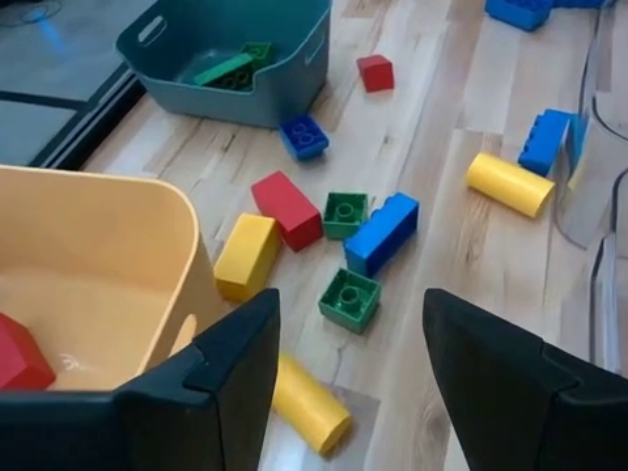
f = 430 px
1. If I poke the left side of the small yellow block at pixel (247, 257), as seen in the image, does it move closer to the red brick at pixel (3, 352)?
no
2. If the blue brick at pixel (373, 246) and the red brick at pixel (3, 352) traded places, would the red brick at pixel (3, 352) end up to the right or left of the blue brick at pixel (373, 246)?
right
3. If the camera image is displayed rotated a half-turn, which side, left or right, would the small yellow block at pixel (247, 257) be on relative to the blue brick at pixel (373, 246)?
right
